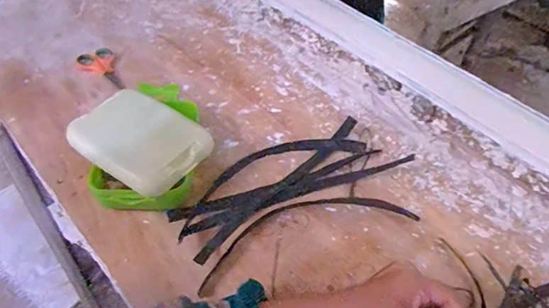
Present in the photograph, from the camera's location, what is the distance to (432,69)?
27.79 inches

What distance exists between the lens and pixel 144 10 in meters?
0.828

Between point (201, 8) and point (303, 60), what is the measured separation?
25.1cm

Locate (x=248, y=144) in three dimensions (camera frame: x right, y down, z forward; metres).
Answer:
(-0.037, -0.014, 0.612)

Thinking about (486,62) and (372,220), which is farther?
(486,62)

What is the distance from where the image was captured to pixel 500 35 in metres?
2.261

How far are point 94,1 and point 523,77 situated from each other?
212.7 cm

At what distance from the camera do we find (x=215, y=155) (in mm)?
588

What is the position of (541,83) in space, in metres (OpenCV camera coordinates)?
(1.332, -0.354, 2.153)

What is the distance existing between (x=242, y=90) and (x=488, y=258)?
41.8 cm

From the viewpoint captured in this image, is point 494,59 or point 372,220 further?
point 494,59

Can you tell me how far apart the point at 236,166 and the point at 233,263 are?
14.7 cm

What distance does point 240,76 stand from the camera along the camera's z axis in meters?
0.711

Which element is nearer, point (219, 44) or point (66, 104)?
point (66, 104)

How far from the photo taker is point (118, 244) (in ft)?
1.625

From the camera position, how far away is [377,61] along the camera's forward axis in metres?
0.701

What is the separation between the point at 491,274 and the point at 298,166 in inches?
10.45

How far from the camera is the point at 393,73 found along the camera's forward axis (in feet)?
2.252

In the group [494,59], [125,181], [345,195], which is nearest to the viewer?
[125,181]

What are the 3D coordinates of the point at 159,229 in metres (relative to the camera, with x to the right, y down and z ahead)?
(-0.135, 0.088, 0.508)

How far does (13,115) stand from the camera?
0.634m

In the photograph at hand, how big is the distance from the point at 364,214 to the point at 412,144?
15.2 cm

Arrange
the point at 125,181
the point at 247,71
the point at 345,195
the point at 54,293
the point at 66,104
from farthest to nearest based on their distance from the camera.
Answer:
the point at 54,293
the point at 247,71
the point at 66,104
the point at 345,195
the point at 125,181
